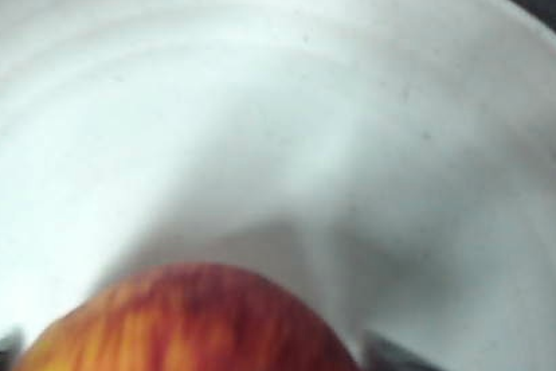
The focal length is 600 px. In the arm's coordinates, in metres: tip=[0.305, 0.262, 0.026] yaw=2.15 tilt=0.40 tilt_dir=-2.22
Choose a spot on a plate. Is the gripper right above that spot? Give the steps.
Plate: pixel (301, 104)
Where the gripper would land: (194, 347)
Gap right in the image ≈ 0.023 m
Gap up in the image ≈ 0.053 m
Image right, in the arm's axes = (cos(yaw), sin(yaw)) = (cos(2.15), sin(2.15)) = (-0.547, 0.837)
Image up, in the arm's axes = (-sin(yaw), cos(yaw)) = (-0.837, -0.547)
Move = gap right · image right + gap up · image up = 0.023 · (-0.547, 0.837) + 0.053 · (-0.837, -0.547) = (-0.057, -0.010) m
New position = tip + move = (0.305, 0.262) + (-0.057, -0.010) = (0.248, 0.252) m
Length of the move = √((-0.057)² + (-0.010)²) = 0.058 m
Lined up (within 0.02 m)? 0.058 ≥ 0.02, so no
